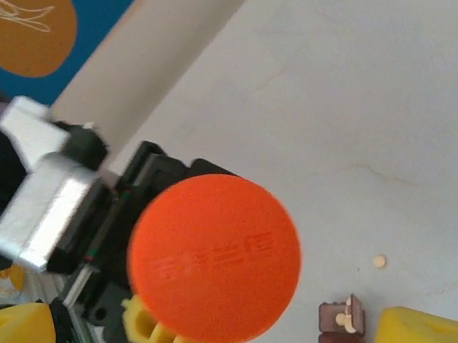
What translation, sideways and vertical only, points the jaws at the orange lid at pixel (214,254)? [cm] 0.0 cm to the left, then 0.4 cm up
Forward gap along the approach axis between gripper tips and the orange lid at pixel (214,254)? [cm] 2.2 cm
